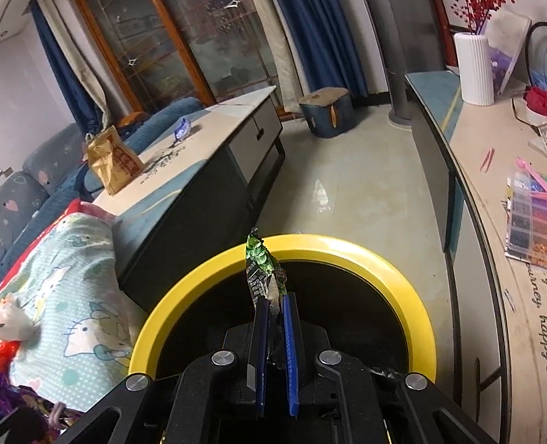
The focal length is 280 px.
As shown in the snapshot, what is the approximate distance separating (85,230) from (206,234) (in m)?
0.436

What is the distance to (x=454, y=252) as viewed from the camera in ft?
1.667

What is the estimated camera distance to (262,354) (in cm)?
7.9

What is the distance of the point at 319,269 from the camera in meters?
0.278

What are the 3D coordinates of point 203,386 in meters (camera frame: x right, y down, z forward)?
(-0.019, 0.043, 0.062)

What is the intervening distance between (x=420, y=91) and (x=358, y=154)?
666 mm

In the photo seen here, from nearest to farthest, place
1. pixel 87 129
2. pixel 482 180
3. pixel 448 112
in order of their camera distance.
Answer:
1. pixel 482 180
2. pixel 448 112
3. pixel 87 129

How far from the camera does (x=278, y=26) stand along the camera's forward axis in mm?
1443

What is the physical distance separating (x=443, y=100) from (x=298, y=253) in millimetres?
651

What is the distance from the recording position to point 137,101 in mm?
2380

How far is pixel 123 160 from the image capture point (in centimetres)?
98.5

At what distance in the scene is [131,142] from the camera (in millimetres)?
1623

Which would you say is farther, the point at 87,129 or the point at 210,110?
the point at 87,129

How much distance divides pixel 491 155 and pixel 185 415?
562mm

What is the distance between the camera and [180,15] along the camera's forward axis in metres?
1.762

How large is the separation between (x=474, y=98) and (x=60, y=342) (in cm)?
93.3

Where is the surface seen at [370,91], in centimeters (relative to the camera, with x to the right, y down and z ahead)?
(67.5, -92.0, 168.8)

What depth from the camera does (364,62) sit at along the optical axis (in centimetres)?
155.8

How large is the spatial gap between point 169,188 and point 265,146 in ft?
2.184

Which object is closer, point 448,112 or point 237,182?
point 448,112

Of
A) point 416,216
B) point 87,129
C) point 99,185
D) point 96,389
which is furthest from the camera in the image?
point 87,129

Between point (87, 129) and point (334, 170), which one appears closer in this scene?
point (334, 170)

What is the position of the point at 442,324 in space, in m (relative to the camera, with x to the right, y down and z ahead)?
(0.435, 0.254, 0.573)
